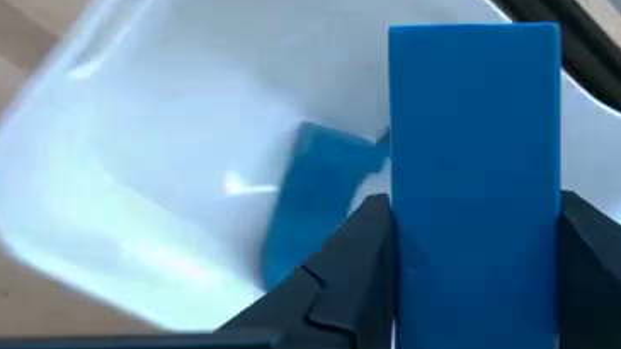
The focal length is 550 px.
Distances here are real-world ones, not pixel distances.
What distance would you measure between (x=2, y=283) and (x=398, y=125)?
0.630 feet

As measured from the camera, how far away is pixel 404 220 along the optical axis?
0.095 m

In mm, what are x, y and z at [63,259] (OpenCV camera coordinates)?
(-61, 21, 154)

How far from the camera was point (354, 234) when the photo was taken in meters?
0.089

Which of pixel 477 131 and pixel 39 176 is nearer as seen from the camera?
pixel 477 131

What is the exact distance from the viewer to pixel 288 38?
227mm

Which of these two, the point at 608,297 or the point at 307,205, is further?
the point at 307,205

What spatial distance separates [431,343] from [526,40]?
55mm

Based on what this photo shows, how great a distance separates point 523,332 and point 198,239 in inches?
6.46

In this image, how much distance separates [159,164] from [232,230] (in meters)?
0.039

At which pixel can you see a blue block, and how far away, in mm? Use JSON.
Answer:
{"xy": [475, 157], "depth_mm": 92}

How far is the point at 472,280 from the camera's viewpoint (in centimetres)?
9.4

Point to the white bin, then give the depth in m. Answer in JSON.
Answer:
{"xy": [150, 108], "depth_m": 0.224}

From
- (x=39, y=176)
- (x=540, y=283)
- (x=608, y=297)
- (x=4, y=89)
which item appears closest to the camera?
(x=608, y=297)

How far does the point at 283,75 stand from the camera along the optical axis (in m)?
0.230

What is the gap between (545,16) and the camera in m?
0.228

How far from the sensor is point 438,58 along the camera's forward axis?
9.1cm

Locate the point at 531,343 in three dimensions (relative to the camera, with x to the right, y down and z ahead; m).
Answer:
(0.038, 0.029, 0.091)

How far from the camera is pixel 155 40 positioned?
220 millimetres
